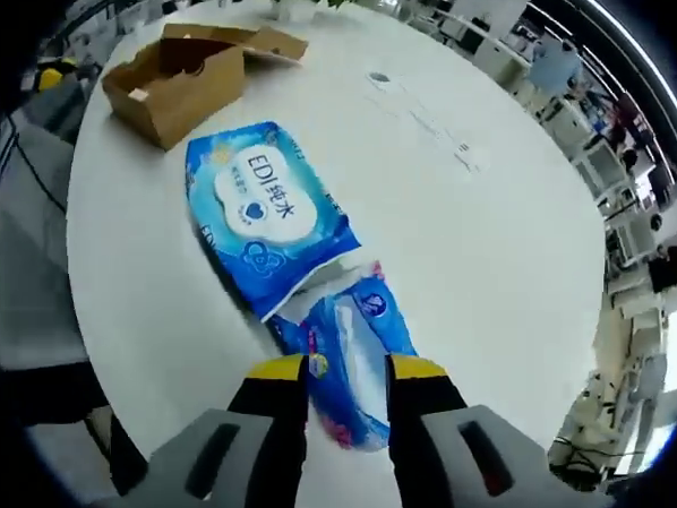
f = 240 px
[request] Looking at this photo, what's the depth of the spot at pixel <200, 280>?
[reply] 19.6 centimeters
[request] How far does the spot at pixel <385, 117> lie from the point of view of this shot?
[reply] 31.3 centimeters
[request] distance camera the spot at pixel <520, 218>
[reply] 29.4 centimeters
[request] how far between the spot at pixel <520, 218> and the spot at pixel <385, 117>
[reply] 26.5 centimeters
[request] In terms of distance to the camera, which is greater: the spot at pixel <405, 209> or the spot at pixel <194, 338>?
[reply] The spot at pixel <405, 209>
